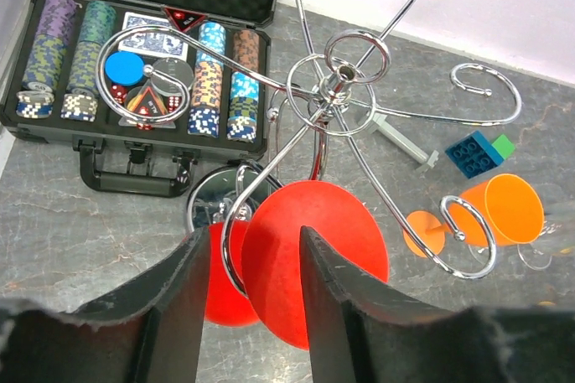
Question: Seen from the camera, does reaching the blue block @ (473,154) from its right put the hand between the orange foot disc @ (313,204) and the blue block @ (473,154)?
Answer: No.

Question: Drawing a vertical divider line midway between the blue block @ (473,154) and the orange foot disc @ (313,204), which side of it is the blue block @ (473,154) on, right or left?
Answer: Right.

